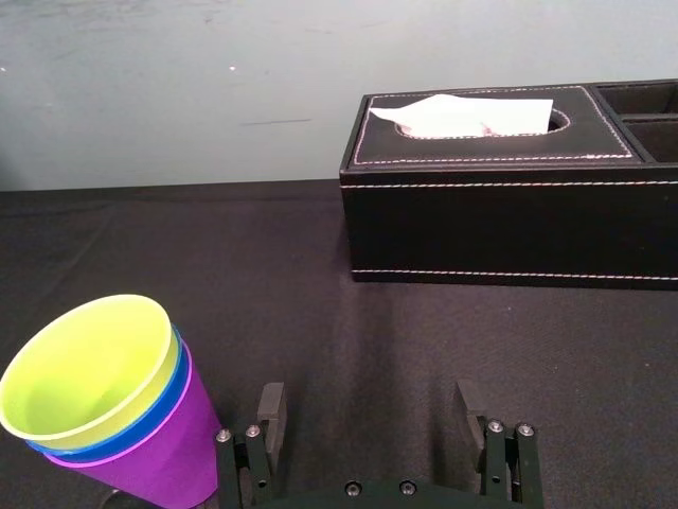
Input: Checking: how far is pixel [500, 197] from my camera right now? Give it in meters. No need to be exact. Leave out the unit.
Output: 0.25
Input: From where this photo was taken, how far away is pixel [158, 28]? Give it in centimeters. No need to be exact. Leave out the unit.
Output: 61
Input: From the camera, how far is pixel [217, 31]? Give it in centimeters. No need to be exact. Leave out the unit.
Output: 60
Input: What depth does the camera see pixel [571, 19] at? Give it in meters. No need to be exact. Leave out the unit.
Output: 0.53
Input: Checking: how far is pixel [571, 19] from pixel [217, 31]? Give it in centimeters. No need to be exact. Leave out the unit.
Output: 48
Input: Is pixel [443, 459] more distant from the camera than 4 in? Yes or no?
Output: Yes
